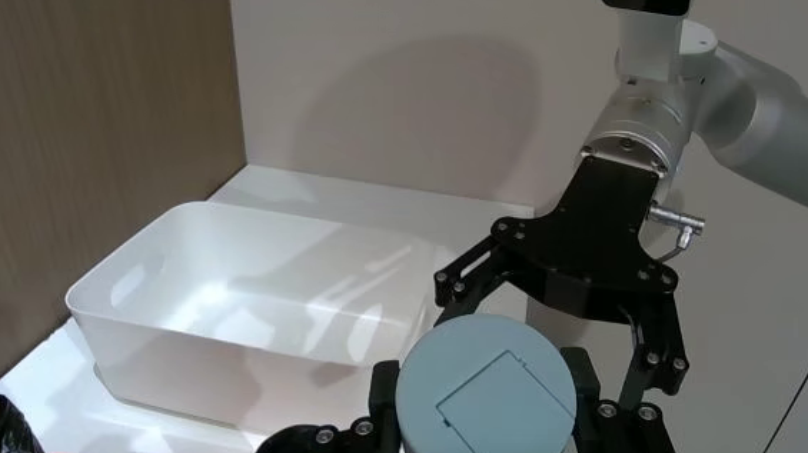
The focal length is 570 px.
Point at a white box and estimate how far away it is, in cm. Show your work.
Pixel: (235, 315)
Endpoints: (230, 423), (265, 212)
Apparent span = √((265 - 230)² + (423 - 212)²) = 214 px
Real span ≈ 22.6 cm
Depth = focal length · real span / apparent span = 570 · 22.6 / 214 = 60.2 cm
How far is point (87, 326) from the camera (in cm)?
47.3
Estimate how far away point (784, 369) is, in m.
1.02
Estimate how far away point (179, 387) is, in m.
0.49
